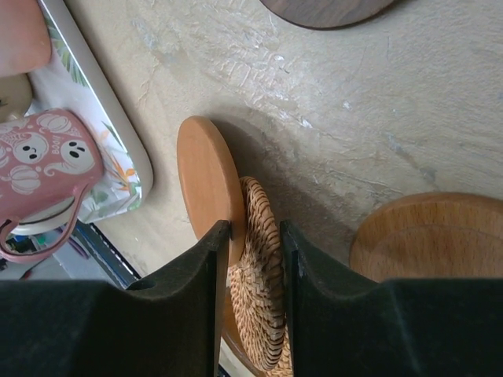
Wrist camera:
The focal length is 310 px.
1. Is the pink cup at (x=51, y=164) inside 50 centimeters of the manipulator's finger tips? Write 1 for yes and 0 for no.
1
